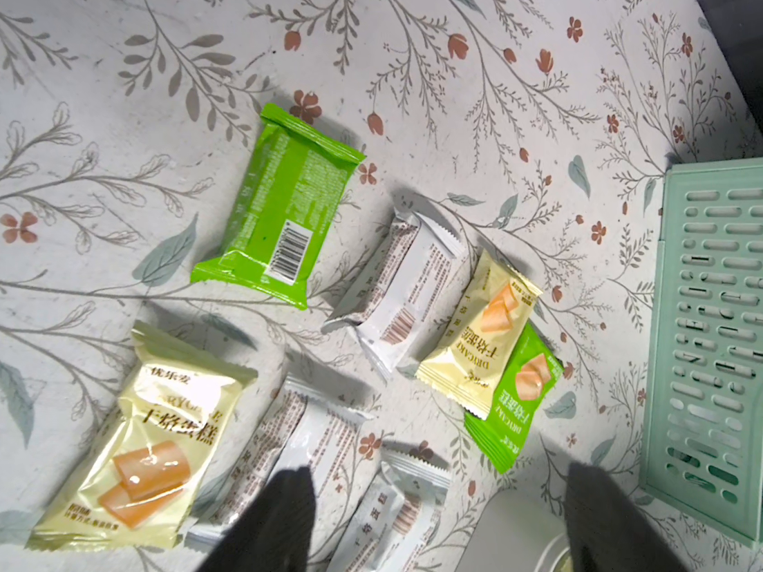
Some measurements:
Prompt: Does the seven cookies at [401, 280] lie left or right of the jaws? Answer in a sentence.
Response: The lateral correction needed for the seven cookies at [401, 280] is to the left.

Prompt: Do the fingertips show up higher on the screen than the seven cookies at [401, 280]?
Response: No.

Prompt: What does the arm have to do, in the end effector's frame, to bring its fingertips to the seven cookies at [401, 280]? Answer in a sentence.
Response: You'd move 1.6 cm to the left, 4.5 cm down and 14.4 cm forward.

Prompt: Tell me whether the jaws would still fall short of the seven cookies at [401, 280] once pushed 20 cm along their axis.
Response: no

